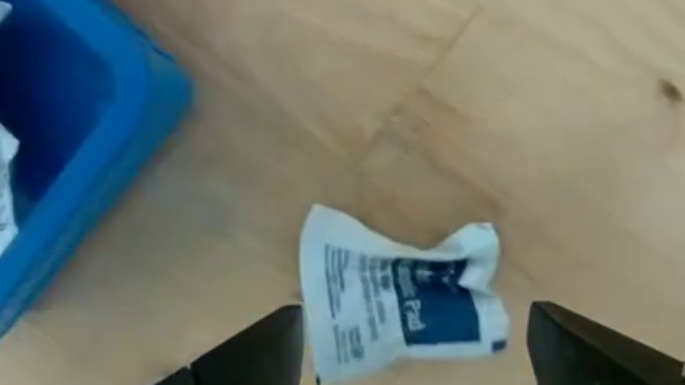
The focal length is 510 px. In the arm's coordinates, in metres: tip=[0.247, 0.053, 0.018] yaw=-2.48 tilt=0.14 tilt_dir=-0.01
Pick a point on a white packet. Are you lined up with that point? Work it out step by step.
White packet: at (402, 301)
Where the gripper would land: (416, 293)
Offset right in the image: about -0.004 m
Offset up in the image: about -0.002 m
Image right, in the arm's axes = (cos(yaw), sin(yaw)) = (cos(-2.48), sin(-2.48)) = (-0.789, -0.614)
Image up, in the arm's axes = (-sin(yaw), cos(yaw)) = (0.614, -0.789)
Move = offset right * image right + offset up * image up = -0.004 * (-0.789, -0.614) + (-0.002) * (0.614, -0.789) = (0.002, 0.004) m
Goal = tip + move = (0.247, 0.053) + (0.002, 0.004) = (0.249, 0.057) m
Distance to move = sqrt(0.002^2 + 0.004^2) = 0.004 m
Lined up (within 0.02 m)? 0.004 < 0.02, so yes
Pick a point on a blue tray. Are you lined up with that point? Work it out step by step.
Blue tray: at (93, 89)
Where the gripper would land: (416, 293)
Offset right in the image: about -0.080 m
Offset up in the image: about 0.048 m
Image right, in the arm's axes = (cos(yaw), sin(yaw)) = (cos(-2.48), sin(-2.48)) = (-0.789, -0.614)
Image up, in the arm's axes = (-sin(yaw), cos(yaw)) = (0.614, -0.789)
Move = offset right * image right + offset up * image up = -0.080 * (-0.789, -0.614) + 0.048 * (0.614, -0.789) = (0.093, 0.011) m
Goal = tip + move = (0.247, 0.053) + (0.093, 0.011) = (0.340, 0.064) m
Distance to move = sqrt(0.093^2 + 0.011^2) = 0.094 m
Lined up (within 0.02 m)? 0.094 >= 0.02, so no
